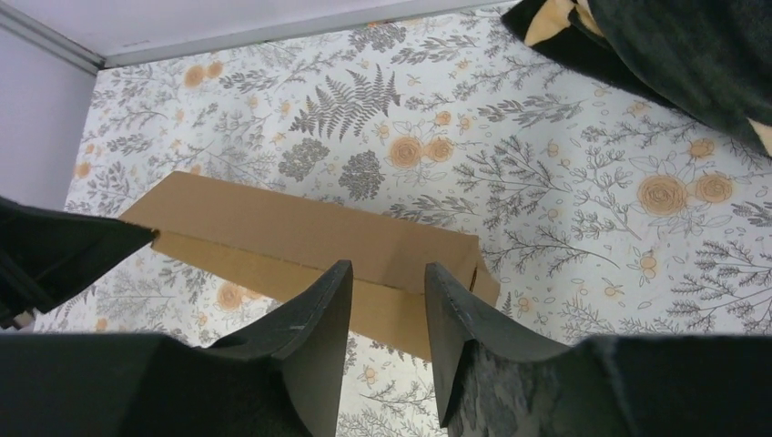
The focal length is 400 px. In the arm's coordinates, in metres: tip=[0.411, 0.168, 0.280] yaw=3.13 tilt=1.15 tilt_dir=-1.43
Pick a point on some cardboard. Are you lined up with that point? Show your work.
Cardboard: pixel (264, 237)
Spot straight below the gripper: (482, 301)
Error right in the picture ≈ -0.110 m
Error up in the picture ≈ 0.035 m
Picture right, in the arm's axes = (cos(yaw), sin(yaw)) = (cos(3.13), sin(3.13)) = (-1.000, 0.012)
Picture up, in the arm's axes = (-sin(yaw), cos(yaw)) = (-0.012, -1.000)
Move = error right × picture right + error up × picture up = -0.110 × (-1.000, 0.012) + 0.035 × (-0.012, -1.000) = (0.110, -0.036) m
Goal = tip + move = (0.411, 0.168) + (0.110, -0.036) = (0.521, 0.132) m
Length of the move = √(0.110² + (-0.036)²) = 0.116 m
Lined up (within 0.02 m)? 0.116 ≥ 0.02, so no
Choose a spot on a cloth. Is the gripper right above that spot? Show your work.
Cloth: pixel (472, 141)
Spot straight below the gripper: (482, 301)
Error right in the picture ≈ 0.002 m
Error up in the picture ≈ 0.175 m
Picture right, in the arm's axes = (cos(yaw), sin(yaw)) = (cos(3.13), sin(3.13)) = (-1.000, 0.012)
Picture up, in the arm's axes = (-sin(yaw), cos(yaw)) = (-0.012, -1.000)
Move = error right × picture right + error up × picture up = 0.002 × (-1.000, 0.012) + 0.175 × (-0.012, -1.000) = (-0.004, -0.175) m
Goal = tip + move = (0.411, 0.168) + (-0.004, -0.175) = (0.407, -0.007) m
Length of the move = √((-0.004)² + (-0.175)²) = 0.175 m
Lined up (within 0.02 m)? 0.175 ≥ 0.02, so no
